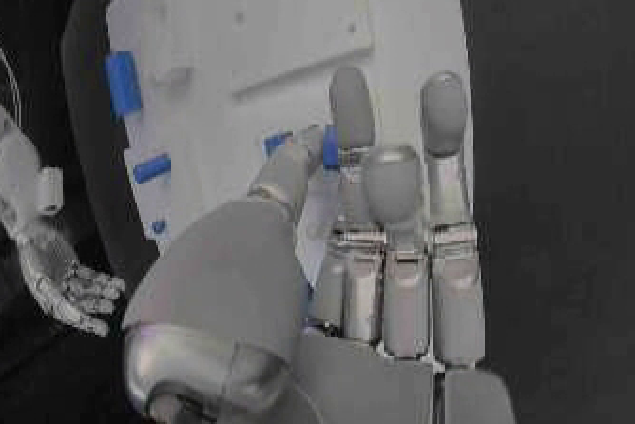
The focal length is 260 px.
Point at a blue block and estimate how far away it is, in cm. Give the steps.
Location: (120, 65)
Edges: (118, 51), (128, 113)
Apparent size = √((128 - 118)² + (113 - 51)²) = 63 px
Physical size ≈ 6.1 cm
Depth = focal length × physical size / apparent size = 260 × 6.1 / 63 = 25.2 cm
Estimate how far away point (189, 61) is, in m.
0.211
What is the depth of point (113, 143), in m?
0.383
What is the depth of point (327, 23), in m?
0.142
